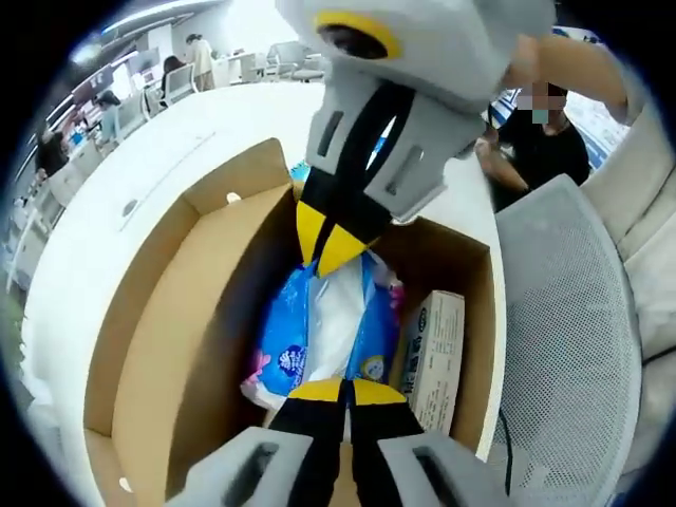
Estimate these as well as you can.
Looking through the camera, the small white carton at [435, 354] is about 12.5 cm away.
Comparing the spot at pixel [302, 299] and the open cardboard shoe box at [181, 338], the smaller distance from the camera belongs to the open cardboard shoe box at [181, 338].
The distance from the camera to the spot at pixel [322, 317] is 14.0 cm.
